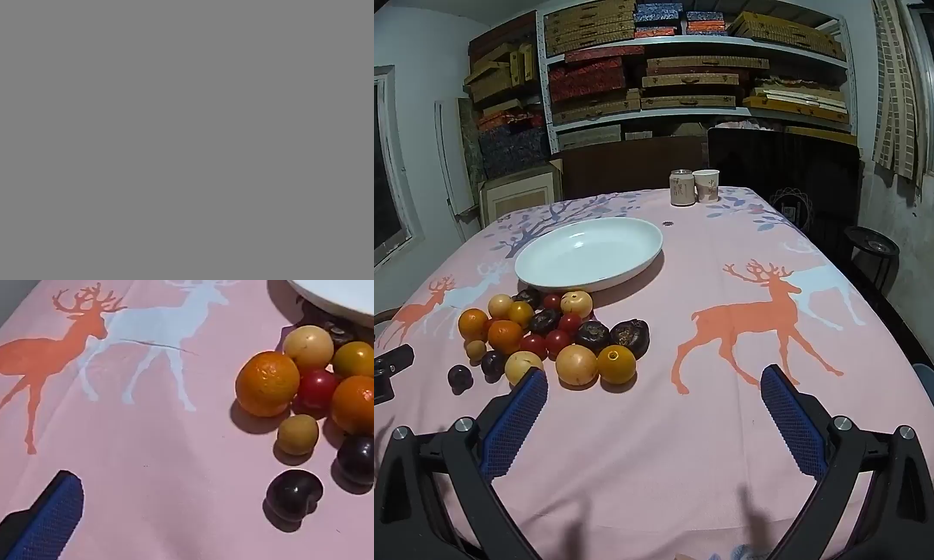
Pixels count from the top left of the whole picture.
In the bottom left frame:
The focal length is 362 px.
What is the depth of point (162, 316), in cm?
36.6
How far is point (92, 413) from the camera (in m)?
0.28
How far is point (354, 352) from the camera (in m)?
0.26
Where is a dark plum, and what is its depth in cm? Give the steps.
Position in the image: (294, 493)
Edge pixels: (280, 518), (306, 471)
Apparent size = √((306 - 280)² + (518 - 471)²) = 54 px
True size ≈ 3.1 cm
Distance = focal length × true size / apparent size = 362 × 3.1 / 54 = 20.8 cm
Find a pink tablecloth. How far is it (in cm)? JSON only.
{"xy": [141, 552], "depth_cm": 19.2}
